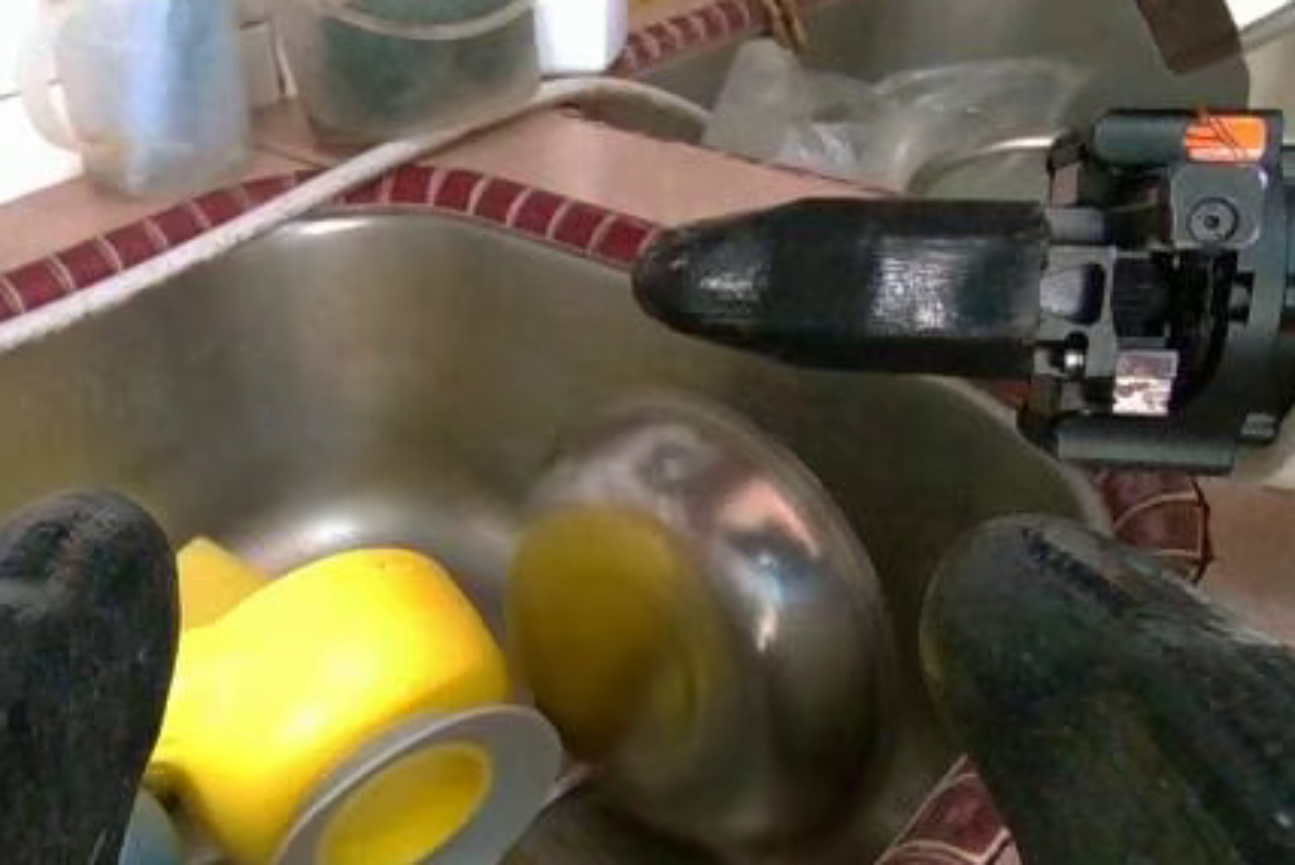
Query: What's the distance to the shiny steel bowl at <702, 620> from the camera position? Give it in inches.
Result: 12.3 inches, roughly.
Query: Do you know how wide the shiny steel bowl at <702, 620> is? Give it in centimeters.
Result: 11.6 centimeters wide.
